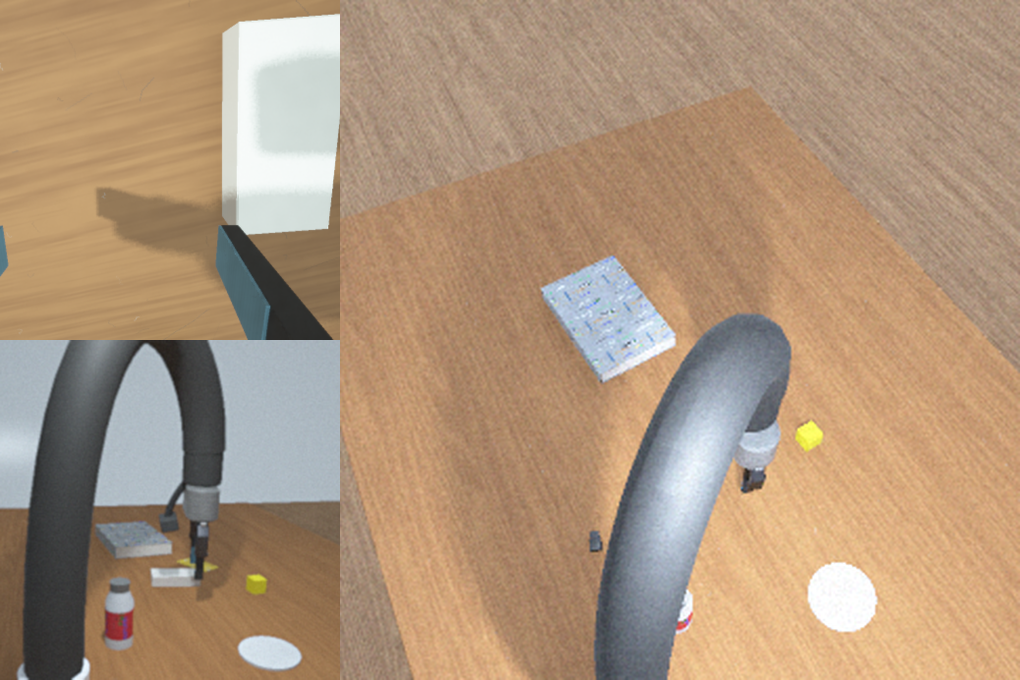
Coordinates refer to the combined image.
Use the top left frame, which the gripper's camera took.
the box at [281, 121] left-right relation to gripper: right
